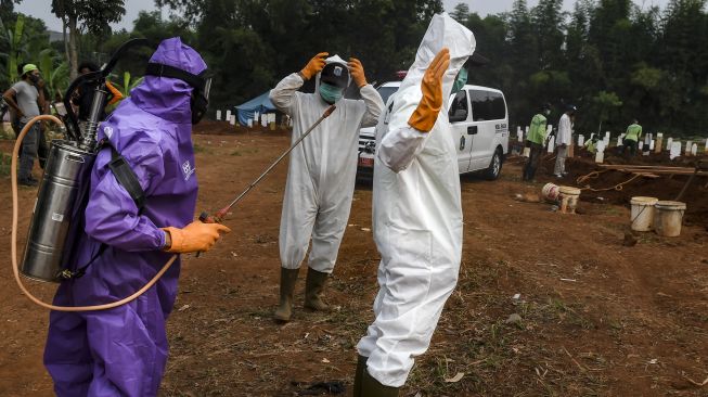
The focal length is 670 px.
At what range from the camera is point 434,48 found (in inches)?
126

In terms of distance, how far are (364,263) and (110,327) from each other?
4077 millimetres

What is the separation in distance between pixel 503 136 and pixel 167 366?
10.9 m

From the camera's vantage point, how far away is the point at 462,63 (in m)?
3.25

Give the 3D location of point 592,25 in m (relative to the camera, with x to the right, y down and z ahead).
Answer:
(11.73, -8.51, 32.81)

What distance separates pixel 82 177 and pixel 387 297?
137 cm

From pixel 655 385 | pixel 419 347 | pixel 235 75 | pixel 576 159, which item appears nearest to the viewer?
pixel 419 347

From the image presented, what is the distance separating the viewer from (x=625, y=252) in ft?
25.7

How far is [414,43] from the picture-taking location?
3491 cm

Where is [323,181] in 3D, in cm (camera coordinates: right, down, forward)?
(-22, -12, 477)

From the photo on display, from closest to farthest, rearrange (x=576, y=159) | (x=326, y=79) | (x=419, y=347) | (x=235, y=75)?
(x=419, y=347) → (x=326, y=79) → (x=576, y=159) → (x=235, y=75)

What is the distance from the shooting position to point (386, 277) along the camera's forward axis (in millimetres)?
3092

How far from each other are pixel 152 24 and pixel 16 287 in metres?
42.2

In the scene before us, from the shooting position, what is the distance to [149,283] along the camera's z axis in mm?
2576

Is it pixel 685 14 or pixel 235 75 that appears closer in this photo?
pixel 685 14

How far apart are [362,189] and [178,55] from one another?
8.69 metres

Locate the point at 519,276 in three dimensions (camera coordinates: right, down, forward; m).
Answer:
(1.51, 0.70, 6.06)

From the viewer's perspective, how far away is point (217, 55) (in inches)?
1458

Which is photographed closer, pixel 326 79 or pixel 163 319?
pixel 163 319

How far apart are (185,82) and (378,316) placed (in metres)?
1.32

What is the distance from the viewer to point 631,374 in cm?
423

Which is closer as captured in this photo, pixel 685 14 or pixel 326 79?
pixel 326 79

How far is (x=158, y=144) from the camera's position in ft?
8.27
